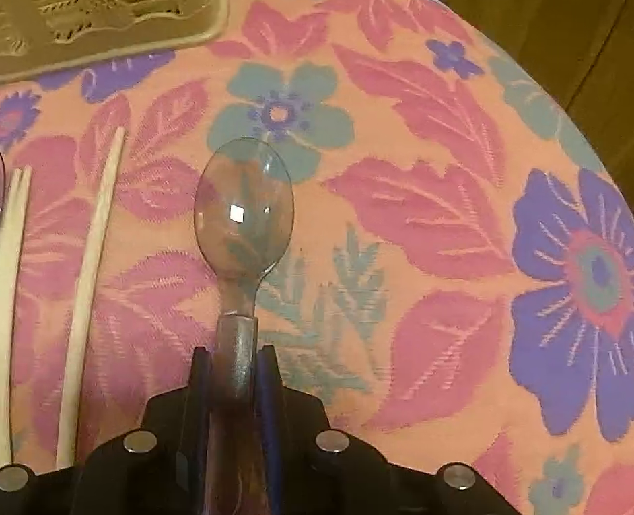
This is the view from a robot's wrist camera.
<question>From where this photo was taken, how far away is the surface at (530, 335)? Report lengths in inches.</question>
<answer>5.4in</answer>
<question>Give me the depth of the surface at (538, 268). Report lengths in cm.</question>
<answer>14.7cm</answer>
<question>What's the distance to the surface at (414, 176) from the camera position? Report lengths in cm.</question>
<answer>15.8cm</answer>
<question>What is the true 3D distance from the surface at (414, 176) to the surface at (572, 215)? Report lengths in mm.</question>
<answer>77mm</answer>
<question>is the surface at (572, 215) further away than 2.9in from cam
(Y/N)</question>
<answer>Y</answer>
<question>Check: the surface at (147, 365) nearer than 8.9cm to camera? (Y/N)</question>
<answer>N</answer>
